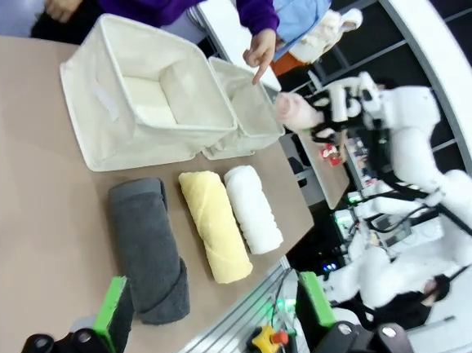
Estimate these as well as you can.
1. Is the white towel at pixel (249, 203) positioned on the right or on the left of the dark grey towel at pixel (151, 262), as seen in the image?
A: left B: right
B
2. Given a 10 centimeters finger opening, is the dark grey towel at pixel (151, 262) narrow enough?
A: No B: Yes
B
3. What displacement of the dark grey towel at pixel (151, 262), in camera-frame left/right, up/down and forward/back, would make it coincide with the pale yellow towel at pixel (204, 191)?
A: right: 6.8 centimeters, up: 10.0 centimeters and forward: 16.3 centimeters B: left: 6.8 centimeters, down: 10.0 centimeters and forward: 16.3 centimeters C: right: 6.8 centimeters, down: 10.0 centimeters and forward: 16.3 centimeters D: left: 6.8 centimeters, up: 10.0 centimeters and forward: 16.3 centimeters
A
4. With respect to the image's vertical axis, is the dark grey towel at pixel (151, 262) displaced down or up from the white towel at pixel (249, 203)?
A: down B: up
A
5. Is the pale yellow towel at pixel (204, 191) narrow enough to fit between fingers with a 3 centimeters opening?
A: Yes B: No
B
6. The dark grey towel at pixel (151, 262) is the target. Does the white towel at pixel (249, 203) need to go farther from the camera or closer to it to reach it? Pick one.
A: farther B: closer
B
